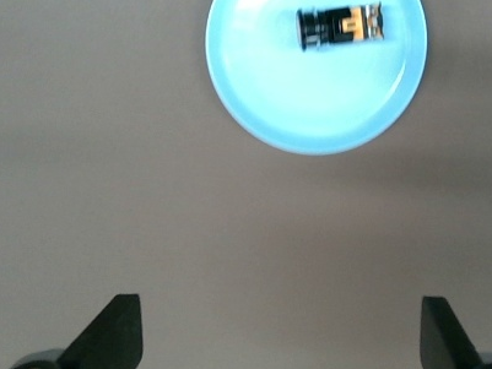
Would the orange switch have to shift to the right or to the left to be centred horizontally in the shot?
left
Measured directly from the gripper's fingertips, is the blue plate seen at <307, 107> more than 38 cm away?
nope
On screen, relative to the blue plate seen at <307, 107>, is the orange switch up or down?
up
